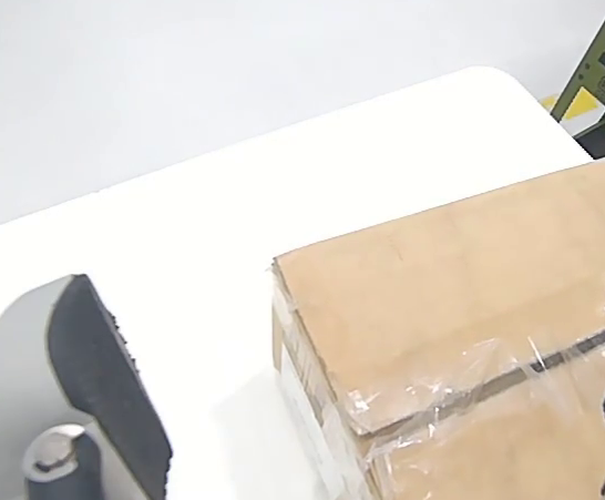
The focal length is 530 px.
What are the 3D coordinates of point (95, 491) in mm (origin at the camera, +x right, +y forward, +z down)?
(-28, 74, 33)

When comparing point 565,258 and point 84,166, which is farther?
point 84,166

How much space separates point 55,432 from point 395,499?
0.652 feet

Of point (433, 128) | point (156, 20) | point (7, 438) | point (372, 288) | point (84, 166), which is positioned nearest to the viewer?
point (7, 438)

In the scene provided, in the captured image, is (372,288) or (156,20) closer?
(372,288)

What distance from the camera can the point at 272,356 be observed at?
1.333 feet

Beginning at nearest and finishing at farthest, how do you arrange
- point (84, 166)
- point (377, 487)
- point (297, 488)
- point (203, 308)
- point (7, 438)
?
point (7, 438) < point (377, 487) < point (297, 488) < point (203, 308) < point (84, 166)

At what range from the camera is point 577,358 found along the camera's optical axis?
0.942 feet

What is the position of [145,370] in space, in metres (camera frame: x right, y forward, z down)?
(-0.126, 0.438, 0.098)

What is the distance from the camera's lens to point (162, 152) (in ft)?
4.502

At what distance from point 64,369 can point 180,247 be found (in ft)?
1.367

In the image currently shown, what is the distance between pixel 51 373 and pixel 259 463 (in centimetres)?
34.9

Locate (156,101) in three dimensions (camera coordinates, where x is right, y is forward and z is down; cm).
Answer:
(-37.5, 146.1, -38.4)

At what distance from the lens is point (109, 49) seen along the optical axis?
5.078 feet

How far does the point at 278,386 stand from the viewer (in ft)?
1.430

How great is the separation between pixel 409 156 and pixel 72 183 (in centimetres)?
96.6

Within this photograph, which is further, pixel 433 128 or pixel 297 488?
pixel 433 128

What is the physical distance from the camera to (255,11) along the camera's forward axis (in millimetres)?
1696

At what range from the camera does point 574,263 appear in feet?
1.065

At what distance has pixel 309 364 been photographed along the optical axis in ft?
0.984

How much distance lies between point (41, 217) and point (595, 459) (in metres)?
0.483

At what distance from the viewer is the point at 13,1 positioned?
1616 millimetres

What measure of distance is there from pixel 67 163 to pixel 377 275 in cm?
119.8
